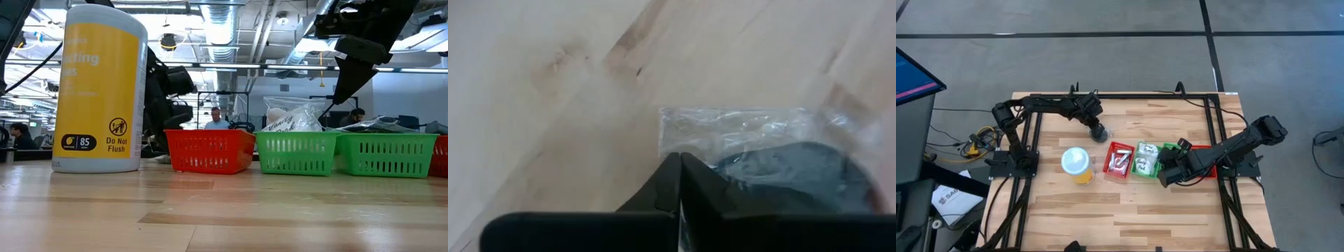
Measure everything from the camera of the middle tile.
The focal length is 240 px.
**Horizontally speaking, is the dark grey disc near 793,170 right of the tool tip?**
yes

